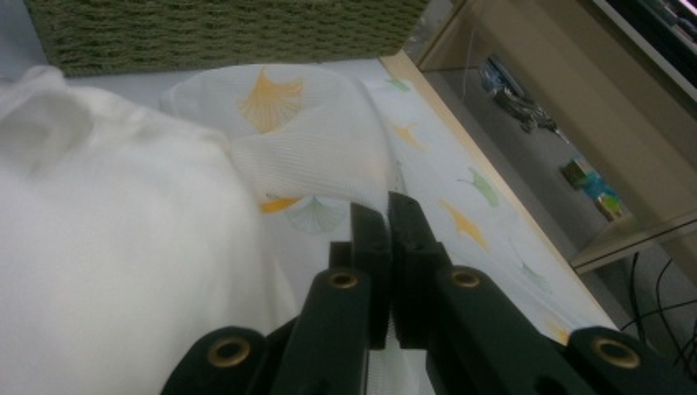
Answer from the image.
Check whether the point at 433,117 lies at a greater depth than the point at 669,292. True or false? False
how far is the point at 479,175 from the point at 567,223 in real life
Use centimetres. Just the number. 168.6
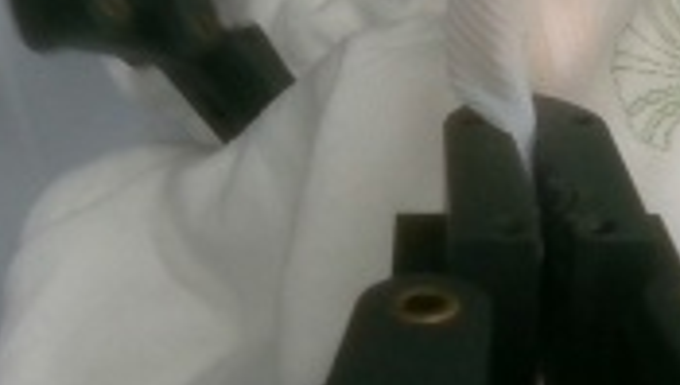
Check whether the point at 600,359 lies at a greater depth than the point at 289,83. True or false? False
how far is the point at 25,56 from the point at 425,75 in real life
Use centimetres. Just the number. 15.2
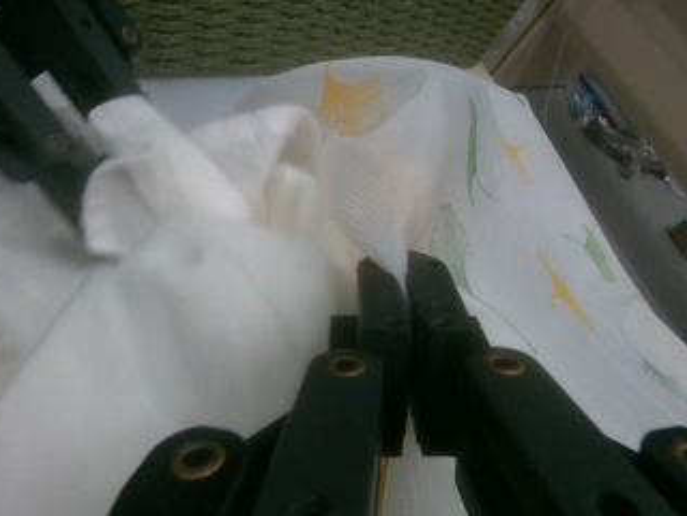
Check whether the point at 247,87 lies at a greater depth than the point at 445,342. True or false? True
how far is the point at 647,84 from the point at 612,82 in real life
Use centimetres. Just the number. 11.0
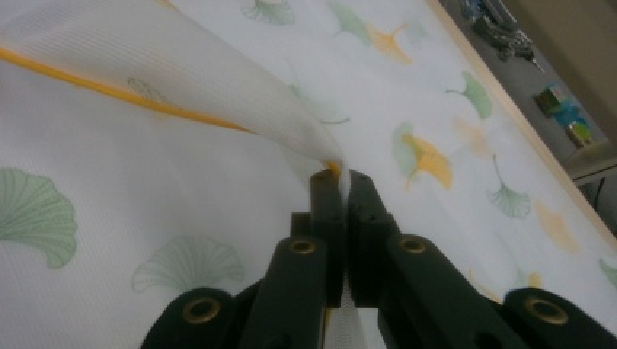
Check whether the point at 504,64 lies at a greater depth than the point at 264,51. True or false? True
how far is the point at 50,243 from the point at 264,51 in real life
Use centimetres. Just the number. 17.7
